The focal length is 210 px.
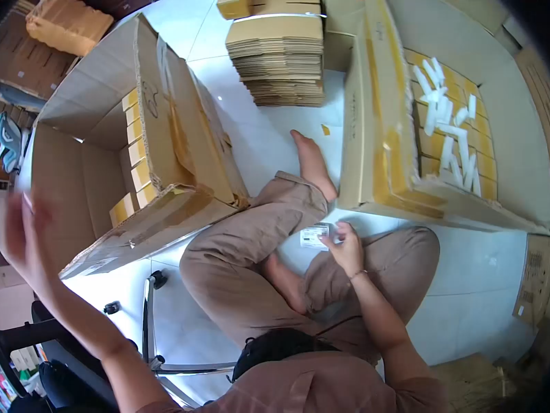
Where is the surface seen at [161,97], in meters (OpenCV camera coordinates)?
(-0.170, -0.171, 0.259)

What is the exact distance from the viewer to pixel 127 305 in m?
0.653

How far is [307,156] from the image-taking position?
21.27 inches

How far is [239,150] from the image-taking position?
0.612 meters

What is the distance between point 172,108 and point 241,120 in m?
0.369

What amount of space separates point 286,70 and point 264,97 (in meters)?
0.149

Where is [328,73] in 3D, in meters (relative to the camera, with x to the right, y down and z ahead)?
(0.194, -0.463, 0.613)

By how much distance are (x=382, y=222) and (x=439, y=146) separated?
11.33 inches

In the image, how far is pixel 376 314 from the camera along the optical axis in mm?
361

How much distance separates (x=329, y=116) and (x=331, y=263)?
43.9 cm

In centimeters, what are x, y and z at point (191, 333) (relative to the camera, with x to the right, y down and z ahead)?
(-29.5, 45.5, 61.7)

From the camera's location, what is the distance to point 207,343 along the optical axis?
60.0 centimetres

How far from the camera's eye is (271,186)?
55.2 cm

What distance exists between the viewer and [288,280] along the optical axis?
0.536 m

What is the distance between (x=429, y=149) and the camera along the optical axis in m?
0.360

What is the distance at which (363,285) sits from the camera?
16.17 inches
